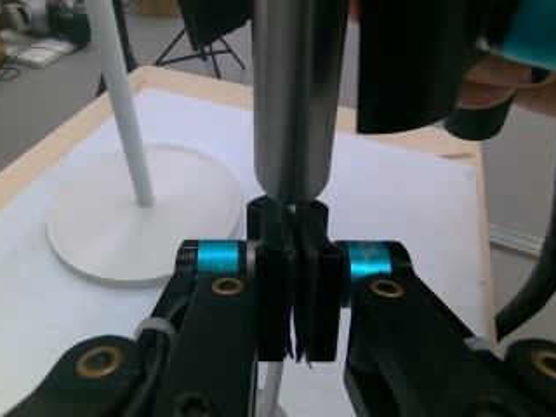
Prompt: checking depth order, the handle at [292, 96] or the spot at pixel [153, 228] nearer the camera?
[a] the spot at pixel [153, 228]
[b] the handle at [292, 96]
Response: [b]

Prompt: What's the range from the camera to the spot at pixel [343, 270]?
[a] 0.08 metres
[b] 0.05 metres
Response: [a]

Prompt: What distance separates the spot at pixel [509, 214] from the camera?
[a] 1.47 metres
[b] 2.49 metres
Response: [a]

